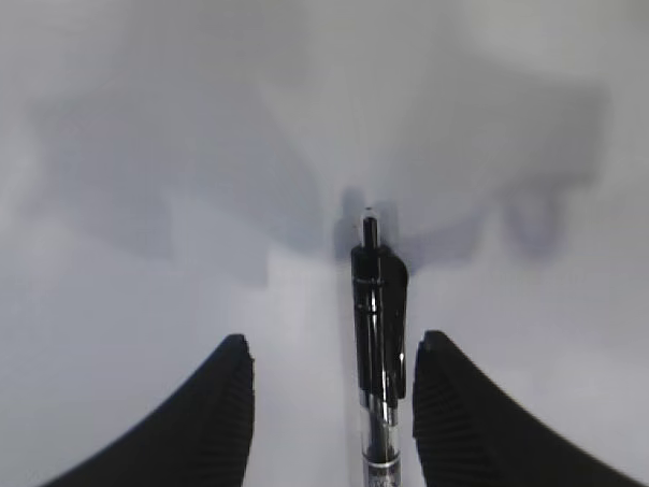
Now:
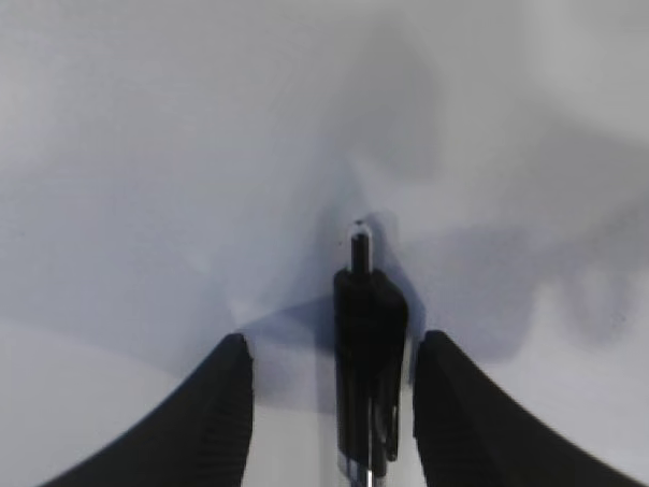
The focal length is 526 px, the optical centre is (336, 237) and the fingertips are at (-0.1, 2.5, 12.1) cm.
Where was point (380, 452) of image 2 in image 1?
[392, 387]
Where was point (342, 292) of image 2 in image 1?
[357, 262]
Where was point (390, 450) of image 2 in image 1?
[399, 390]
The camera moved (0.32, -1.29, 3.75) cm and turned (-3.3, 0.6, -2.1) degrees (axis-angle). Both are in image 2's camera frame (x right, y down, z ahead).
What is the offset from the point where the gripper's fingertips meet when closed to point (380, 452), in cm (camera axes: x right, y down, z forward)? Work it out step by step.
In image 1: (392, 387)
Lens distortion: small
Corrected for the turn = (392, 387) rotated by (3.3, -0.6, 2.1) degrees = (381, 356)
Shift in y = 356 − 452 = -96 px
Pixels from centre = 356 − 237 = 119 px
Depth = (focal length × move down − pixels from centre × move ahead) ÷ shift = (526 × (-1.29) − 119 × 3.75) ÷ (-96) = (-678.54 − 446.25) ÷ (-96) = -1124.79 ÷ (-96) = 11.7 cm
Right of the camera = (x − centre x) × depth ÷ focal length = (380 − 336) × 11.7 ÷ 526 = 1.0 cm
Down from the camera = (y − centre y) × depth ÷ focal length = (452 − 237) × 11.7 ÷ 526 = 4.8 cm
Offset = (right, down, depth) − fingertips = (1.0, 4.8, 11.7) − (-0.1, 2.5, 12.1) = (1.1, 2.3, -0.4) cm
Would closing now pinch that exact spot? no
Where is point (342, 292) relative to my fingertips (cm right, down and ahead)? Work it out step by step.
In image 1: (357, 262)
Lens distortion: small
Corrected for the turn = (357, 262) rotated by (3.3, -0.6, 2.1) degrees = (351, 232)
Shift in y = 232 − 292 = -60 px
Pixels from centre = 232 − 237 = -5 px
Depth = (focal length × move down − pixels from centre × move ahead) ÷ shift = (526 × (-1.29) − (-5) × 3.75) ÷ (-60) = (-678.54 − (-18.75)) ÷ (-60) = -659.79 ÷ (-60) = 11.0 cm
Right of the camera = (x − centre x) × depth ÷ focal length = (342 − 336) × 11.0 ÷ 526 = 0.1 cm
Down from the camera = (y − centre y) × depth ÷ focal length = (292 − 237) × 11.0 ÷ 526 = 1.2 cm
Offset = (right, down, depth) − fingertips = (0.1, 1.2, 11.0) − (-0.1, 2.5, 12.1) = (0.2, -1.3, -1.1) cm
Would closing now pinch that exact spot? maybe
